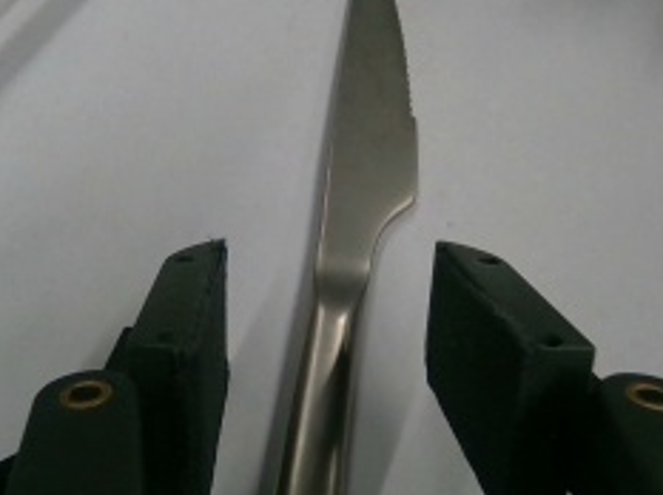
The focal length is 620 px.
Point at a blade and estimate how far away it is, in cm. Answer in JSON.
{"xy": [374, 143], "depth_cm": 14.8}
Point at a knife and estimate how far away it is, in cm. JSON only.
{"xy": [371, 189], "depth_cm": 14.1}
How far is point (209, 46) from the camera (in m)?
0.160
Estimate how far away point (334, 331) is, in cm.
12.3
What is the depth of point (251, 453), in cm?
11.2
